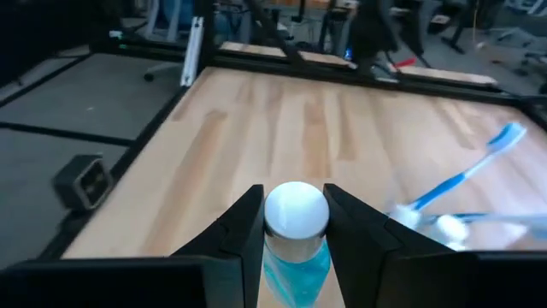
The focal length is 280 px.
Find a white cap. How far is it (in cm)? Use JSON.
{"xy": [297, 210], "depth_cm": 9.4}
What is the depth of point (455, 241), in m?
0.20
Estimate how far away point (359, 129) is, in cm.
49.8
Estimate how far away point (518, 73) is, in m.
3.24
